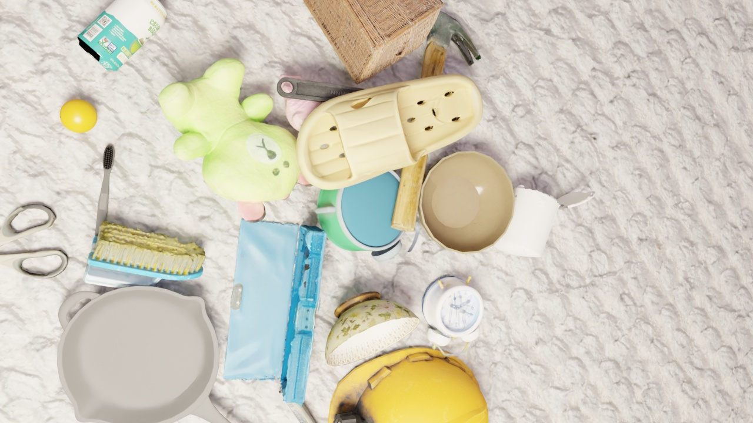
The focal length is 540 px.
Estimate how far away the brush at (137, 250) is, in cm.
68.4
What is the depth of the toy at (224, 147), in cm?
68.9
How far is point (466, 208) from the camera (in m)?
0.791
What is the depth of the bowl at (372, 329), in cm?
76.3
